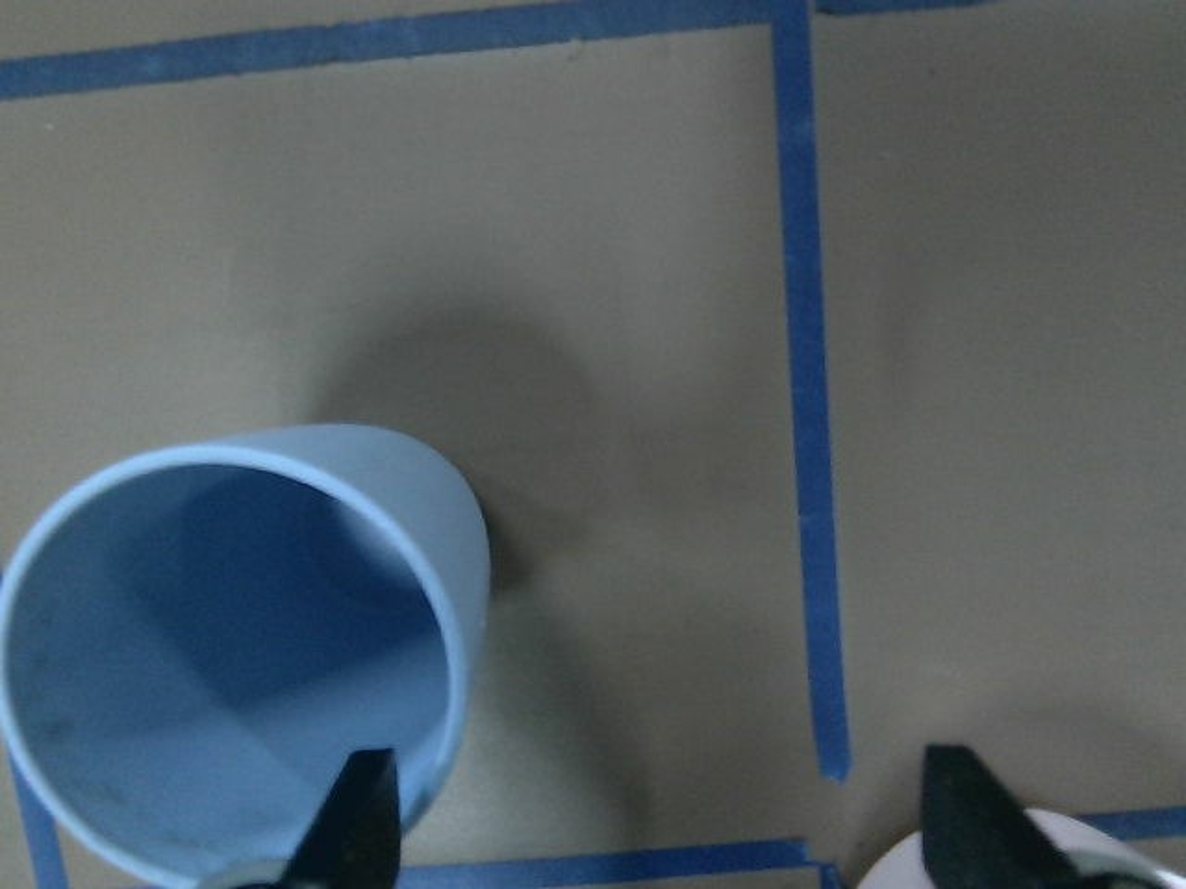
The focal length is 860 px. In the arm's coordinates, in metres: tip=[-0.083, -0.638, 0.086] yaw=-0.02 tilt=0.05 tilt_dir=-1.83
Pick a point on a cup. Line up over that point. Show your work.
Cup: at (236, 612)
Spot straight below the gripper: (645, 604)
Gap right in the image ≈ -0.101 m
Gap up in the image ≈ 0.011 m
Image right, in the arm's axes = (cos(yaw), sin(yaw)) = (cos(-0.02), sin(-0.02)) = (1.000, -0.020)
Image up, in the arm's axes = (-sin(yaw), cos(yaw)) = (0.020, 1.000)
Move = gap right × image right + gap up × image up = -0.101 × (1.000, -0.020) + 0.011 × (0.020, 1.000) = (-0.101, 0.013) m
Goal = tip + move = (-0.083, -0.638) + (-0.101, 0.013) = (-0.184, -0.625) m
Length of the move = √((-0.101)² + 0.013²) = 0.102 m
Lined up before moving (within 0.02 m)? 0.102 ≥ 0.02, so no
